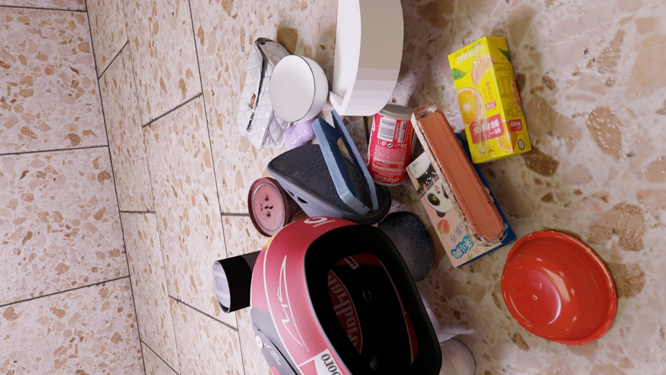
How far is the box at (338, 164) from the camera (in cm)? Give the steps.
Edge pixels: (319, 117), (367, 213)
Actual size across the line of sight ≈ 16.4 cm
Size in the image = √((367 - 319)² + (213 - 117)²) = 107 px
Focal length ≈ 480 px
Depth = focal length × actual size / size in the image = 480 × 16.4 / 107 = 73.6 cm
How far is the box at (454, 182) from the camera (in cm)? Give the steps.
Edge pixels: (422, 106), (494, 244)
Actual size across the line of sight ≈ 18.5 cm
Size in the image = √((494 - 422)² + (244 - 106)²) = 156 px
Depth = focal length × actual size / size in the image = 480 × 18.5 / 156 = 56.9 cm
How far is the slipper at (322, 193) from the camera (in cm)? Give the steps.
Edge pixels: (276, 157), (379, 222)
Actual size across the line of sight ≈ 20.5 cm
Size in the image = √((379 - 276)² + (222 - 157)²) = 122 px
Depth = focal length × actual size / size in the image = 480 × 20.5 / 122 = 80.7 cm
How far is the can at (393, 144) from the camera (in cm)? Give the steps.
Edge pixels: (396, 104), (385, 185)
Actual size across the line of sight ≈ 11.6 cm
Size in the image = √((396 - 385)² + (185 - 104)²) = 82 px
Depth = focal length × actual size / size in the image = 480 × 11.6 / 82 = 67.9 cm
